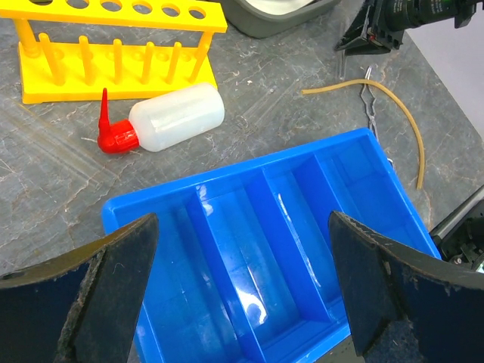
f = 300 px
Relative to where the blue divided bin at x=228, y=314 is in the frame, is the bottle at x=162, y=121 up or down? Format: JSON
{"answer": "up"}
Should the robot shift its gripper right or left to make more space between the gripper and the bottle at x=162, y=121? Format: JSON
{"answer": "right"}
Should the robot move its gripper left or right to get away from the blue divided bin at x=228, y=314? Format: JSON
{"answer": "right"}
